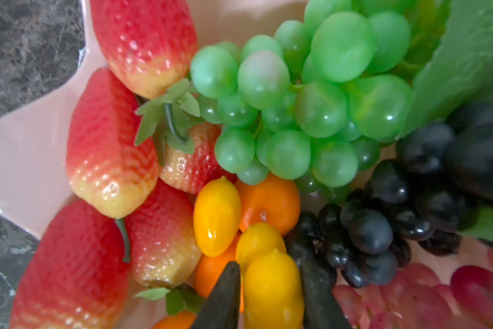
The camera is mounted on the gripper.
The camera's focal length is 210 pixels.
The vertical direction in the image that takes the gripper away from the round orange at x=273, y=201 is down.
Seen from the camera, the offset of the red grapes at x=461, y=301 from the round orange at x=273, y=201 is 0.073 metres right, 0.029 metres down and 0.035 metres back.
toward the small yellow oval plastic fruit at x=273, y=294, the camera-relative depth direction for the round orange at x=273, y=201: closer
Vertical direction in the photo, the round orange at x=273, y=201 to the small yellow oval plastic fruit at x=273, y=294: down.
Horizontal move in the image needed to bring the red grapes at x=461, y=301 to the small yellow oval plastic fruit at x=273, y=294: left.
